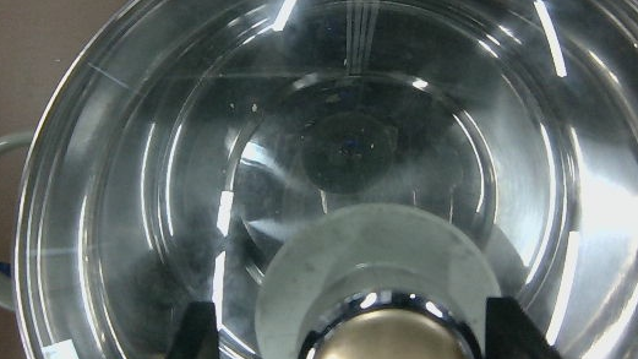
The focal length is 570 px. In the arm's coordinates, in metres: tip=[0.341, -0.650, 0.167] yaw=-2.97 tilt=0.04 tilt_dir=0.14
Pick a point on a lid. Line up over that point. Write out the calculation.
Lid: pixel (543, 92)
Spot straight below the gripper: (350, 325)
Offset right in the picture ~ 0.078 m
Offset up in the picture ~ 0.060 m
Picture right, in the arm's axes = (cos(yaw), sin(yaw)) = (cos(-2.97), sin(-2.97)) = (-0.985, -0.171)
Picture up, in the arm's axes = (-sin(yaw), cos(yaw)) = (0.171, -0.985)
Move = offset right * picture right + offset up * picture up = 0.078 * (-0.985, -0.171) + 0.060 * (0.171, -0.985) = (-0.067, -0.072) m
Target = tip + move = (0.341, -0.650) + (-0.067, -0.072) = (0.274, -0.722) m
Length of the move = sqrt((-0.067)**2 + (-0.072)**2) = 0.098 m
Already lined up (within 0.02 m)? 0.098 >= 0.02, so no
